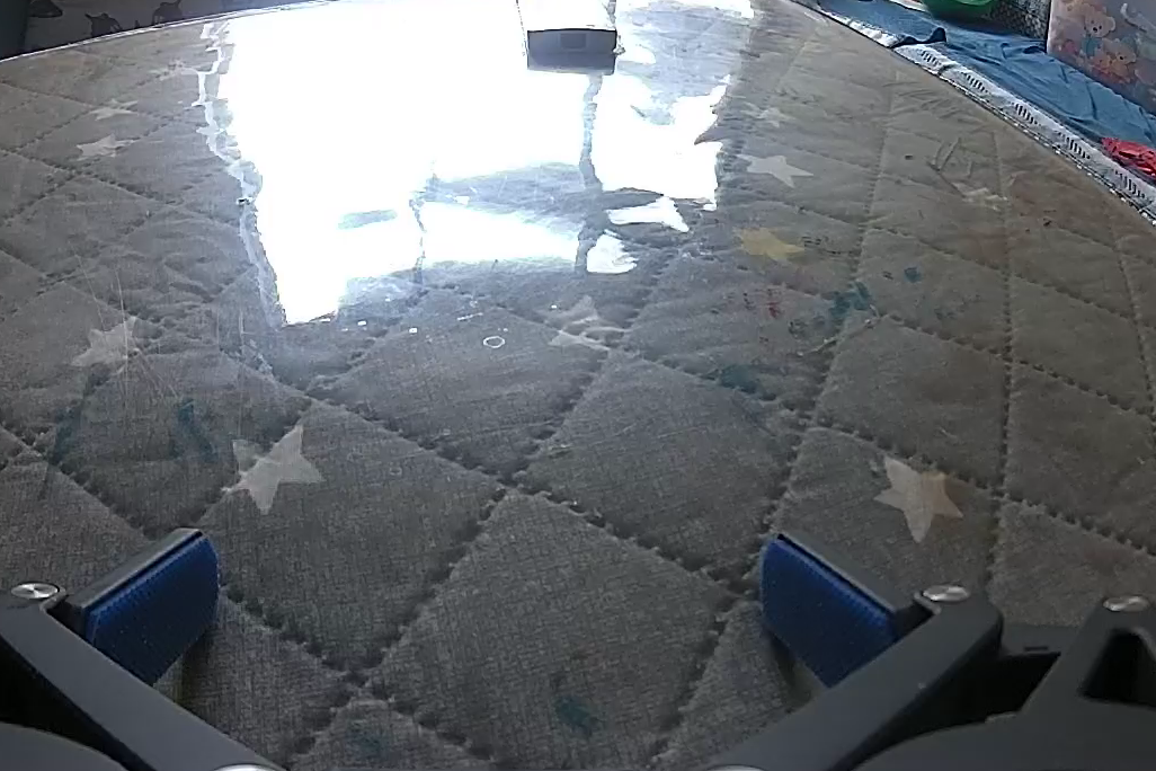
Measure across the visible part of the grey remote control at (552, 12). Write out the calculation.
Actual size ≈ 5.0 cm
Endpoints: (517, 12), (610, 12)
Size in the image = 610 − 517 = 93 px
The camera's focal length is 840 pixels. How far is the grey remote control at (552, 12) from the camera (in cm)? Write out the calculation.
Distance = focal length × actual size / size in the image = 840 × 5.0 / 93 = 45.2 cm
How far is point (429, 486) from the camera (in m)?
0.178
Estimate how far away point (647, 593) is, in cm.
15.5
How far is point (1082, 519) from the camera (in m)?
0.163
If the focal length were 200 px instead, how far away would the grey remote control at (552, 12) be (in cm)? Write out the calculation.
Distance = focal length × actual size / size in the image = 200 × 5.0 / 93 = 10.8 cm
